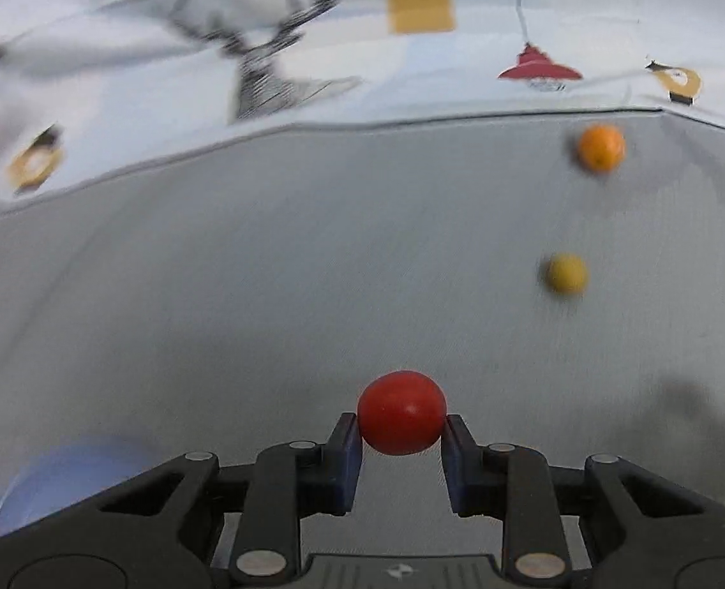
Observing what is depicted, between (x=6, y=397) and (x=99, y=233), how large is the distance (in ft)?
0.466

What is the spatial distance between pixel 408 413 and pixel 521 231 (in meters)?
0.213

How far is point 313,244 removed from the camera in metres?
0.308

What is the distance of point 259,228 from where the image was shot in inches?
12.38

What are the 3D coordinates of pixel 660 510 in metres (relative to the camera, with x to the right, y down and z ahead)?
(0.056, 0.041, 0.070)

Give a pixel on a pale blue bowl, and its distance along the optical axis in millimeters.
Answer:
(66, 484), 232 millimeters

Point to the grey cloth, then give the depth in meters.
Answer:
(225,299), 0.295 meters

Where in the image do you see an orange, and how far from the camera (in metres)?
[602,147], 0.306 metres

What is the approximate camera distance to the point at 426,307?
11.28 inches

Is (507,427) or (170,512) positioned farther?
(507,427)

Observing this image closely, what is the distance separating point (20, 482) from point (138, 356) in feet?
0.390

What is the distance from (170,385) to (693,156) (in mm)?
441

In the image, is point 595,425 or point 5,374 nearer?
point 595,425

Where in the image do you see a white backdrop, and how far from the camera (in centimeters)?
(315, 43), 38.7 centimeters

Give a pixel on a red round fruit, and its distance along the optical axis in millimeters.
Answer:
(401, 411), 131 millimeters

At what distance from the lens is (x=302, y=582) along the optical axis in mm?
55

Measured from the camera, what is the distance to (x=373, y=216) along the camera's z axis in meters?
0.315

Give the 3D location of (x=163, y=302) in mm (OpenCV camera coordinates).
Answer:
(-132, 4, 296)

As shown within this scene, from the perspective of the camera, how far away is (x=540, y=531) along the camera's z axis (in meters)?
0.065

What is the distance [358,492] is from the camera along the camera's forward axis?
24.2 cm

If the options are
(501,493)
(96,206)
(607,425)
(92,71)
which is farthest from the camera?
(92,71)

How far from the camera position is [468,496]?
0.307 feet
